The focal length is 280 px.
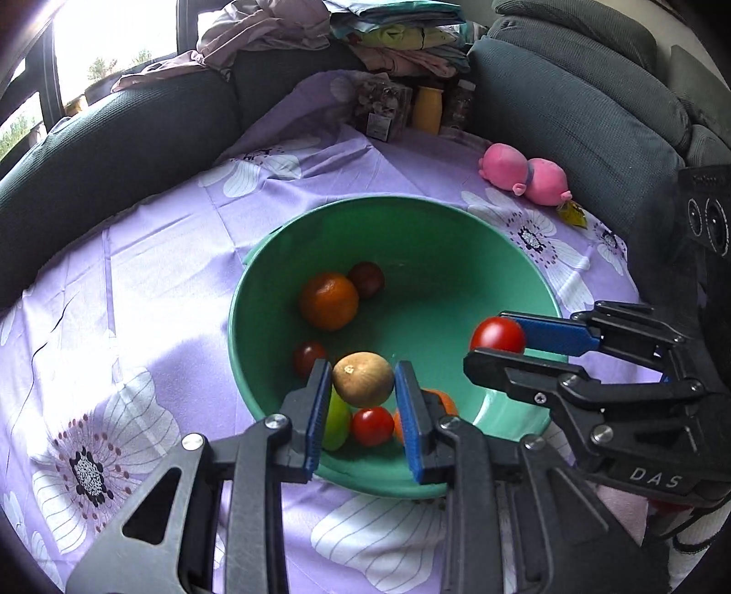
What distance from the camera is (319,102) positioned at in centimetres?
41.9

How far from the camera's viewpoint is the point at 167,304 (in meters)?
0.221

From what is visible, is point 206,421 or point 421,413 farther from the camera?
point 206,421

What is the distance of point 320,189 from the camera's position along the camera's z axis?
0.332 meters

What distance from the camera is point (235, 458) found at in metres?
0.064

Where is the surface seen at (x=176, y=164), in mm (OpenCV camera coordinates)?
(-324, -229, 356)

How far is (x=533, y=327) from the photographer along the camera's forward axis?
0.123 m

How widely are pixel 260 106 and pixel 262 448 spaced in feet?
1.764

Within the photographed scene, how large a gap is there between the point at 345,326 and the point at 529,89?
68.2cm

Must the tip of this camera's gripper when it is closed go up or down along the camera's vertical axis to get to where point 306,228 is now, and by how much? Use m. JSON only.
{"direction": "up", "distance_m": 0.086}

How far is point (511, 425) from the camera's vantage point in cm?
13.7

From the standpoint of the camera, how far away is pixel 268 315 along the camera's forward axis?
173mm

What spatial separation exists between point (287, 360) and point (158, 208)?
1.082 ft

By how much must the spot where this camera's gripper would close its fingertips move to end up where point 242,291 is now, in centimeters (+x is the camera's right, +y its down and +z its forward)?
(-7.1, -3.9, 1.9)

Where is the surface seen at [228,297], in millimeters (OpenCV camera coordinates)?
(-124, -2, 230)

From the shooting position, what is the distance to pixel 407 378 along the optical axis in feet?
0.339

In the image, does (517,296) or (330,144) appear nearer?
(517,296)

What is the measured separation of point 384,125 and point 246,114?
25.8 cm

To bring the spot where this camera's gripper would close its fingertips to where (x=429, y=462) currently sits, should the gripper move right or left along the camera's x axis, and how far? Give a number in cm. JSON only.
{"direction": "right", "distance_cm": 1.7}

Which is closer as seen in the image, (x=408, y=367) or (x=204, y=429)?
(x=408, y=367)

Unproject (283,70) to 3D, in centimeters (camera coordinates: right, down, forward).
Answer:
(-15.6, -42.6, 37.5)

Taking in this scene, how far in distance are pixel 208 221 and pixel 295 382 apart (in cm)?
23.6

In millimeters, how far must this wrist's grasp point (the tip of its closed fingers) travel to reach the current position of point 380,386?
19

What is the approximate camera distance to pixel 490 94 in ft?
1.589

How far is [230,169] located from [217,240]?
168mm

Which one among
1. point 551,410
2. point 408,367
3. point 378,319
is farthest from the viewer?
point 378,319

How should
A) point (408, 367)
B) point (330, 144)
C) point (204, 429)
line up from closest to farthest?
point (408, 367), point (204, 429), point (330, 144)
